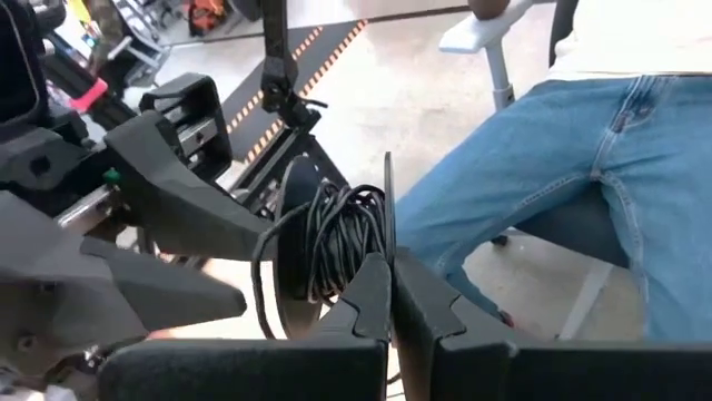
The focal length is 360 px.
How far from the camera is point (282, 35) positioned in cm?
66.0

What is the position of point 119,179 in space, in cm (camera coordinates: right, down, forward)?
(-9.9, -1.0, 14.8)

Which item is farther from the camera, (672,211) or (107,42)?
(107,42)

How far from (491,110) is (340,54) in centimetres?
144.0

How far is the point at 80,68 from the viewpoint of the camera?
49.4 centimetres

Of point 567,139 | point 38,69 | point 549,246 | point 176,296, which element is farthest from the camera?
point 549,246

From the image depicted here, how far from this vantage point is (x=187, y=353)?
34 millimetres

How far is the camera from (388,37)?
247.3 centimetres

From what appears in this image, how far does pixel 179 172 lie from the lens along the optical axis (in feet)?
0.47

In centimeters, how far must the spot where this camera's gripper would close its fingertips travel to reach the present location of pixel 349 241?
2.4

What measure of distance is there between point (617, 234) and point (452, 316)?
2.084 ft

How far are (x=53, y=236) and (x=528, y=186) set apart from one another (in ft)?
2.06

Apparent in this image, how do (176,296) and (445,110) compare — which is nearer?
(176,296)

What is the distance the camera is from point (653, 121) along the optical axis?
1.821 feet

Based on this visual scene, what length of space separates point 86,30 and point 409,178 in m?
3.12

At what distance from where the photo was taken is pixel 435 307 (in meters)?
0.07

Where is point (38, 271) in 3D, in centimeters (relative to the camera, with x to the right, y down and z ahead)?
(-9.5, 2.0, 10.6)

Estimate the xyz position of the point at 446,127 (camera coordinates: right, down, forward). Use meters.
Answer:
(0.414, -0.361, 1.700)

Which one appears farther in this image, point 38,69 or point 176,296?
point 38,69

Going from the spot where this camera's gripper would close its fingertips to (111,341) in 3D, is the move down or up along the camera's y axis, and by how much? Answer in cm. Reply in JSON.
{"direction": "down", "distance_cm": 2.9}

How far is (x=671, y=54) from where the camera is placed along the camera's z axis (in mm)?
555

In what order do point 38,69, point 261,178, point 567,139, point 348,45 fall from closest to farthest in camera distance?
point 38,69 < point 567,139 < point 261,178 < point 348,45

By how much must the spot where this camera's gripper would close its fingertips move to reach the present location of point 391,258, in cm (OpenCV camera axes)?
(-0.1, -0.4, -1.3)

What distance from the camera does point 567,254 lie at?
1.08m

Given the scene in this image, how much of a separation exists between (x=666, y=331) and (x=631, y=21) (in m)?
0.49

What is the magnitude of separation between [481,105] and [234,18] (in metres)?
4.05

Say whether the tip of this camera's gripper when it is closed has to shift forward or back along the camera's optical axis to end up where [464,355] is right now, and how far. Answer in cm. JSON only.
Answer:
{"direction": "back", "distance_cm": 5.9}
